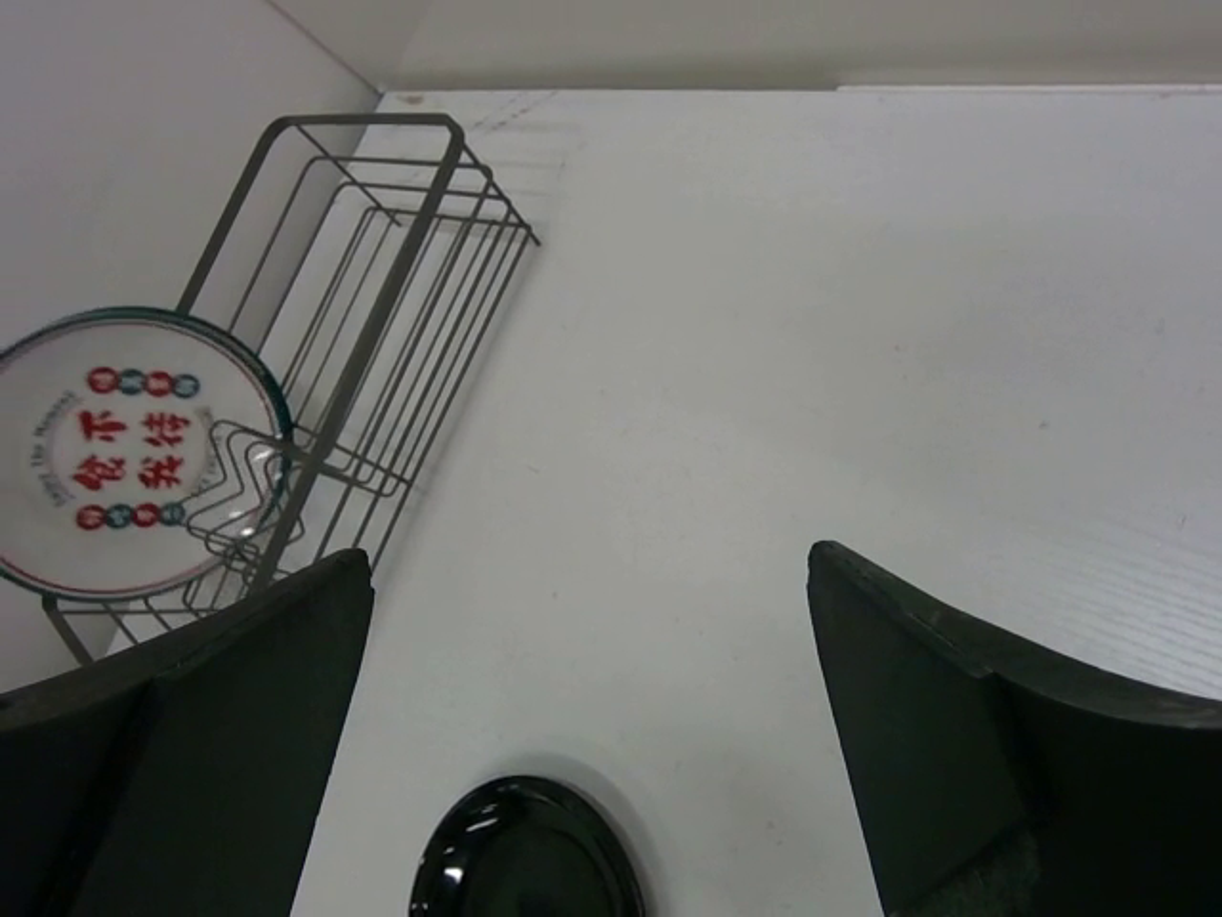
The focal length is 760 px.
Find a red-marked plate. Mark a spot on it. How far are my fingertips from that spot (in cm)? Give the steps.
Where the fingertips would meet: pixel (588, 561), depth ≈ 14.9 cm
Red-marked plate: pixel (132, 459), depth ≈ 52.1 cm
Forward = object depth − fingertip depth = 52.1 − 14.9 = 37.2 cm
Right of the fingertips ≈ -33.1 cm
Down from the fingertips ≈ -2.2 cm
Total distance = √(forward² + right² + down²) = √(37.2² + (-33.1)² + (-2.2)²) = 49.8 cm
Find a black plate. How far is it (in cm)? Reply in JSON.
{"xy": [524, 851], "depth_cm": 38.3}
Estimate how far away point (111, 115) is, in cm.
62.0
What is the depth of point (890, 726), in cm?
10.4
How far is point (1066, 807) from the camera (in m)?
0.06
